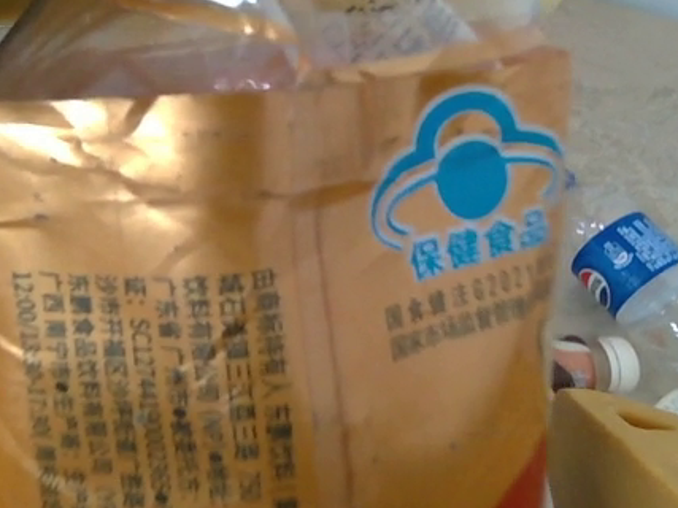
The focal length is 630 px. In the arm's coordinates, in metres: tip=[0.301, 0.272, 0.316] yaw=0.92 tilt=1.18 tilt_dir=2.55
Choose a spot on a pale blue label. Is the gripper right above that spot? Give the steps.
Pale blue label: at (632, 251)
Going straight down, the gripper lands at: (299, 418)
Error right in the image ≈ 0.162 m
Error up in the image ≈ 0.179 m
Image right, in the arm's axes = (cos(yaw), sin(yaw)) = (cos(0.92), sin(0.92)) = (0.606, 0.796)
Image up, in the arm's axes = (-sin(yaw), cos(yaw)) = (-0.796, 0.606)
Move = error right · image right + error up · image up = 0.162 · (0.606, 0.796) + 0.179 · (-0.796, 0.606) = (-0.044, 0.237) m
Target = tip + move = (0.301, 0.272) + (-0.044, 0.237) = (0.257, 0.509) m
Distance to move = √((-0.044)² + 0.237²) = 0.241 m
Lined up (within 0.02 m)? 0.241 ≥ 0.02, so no
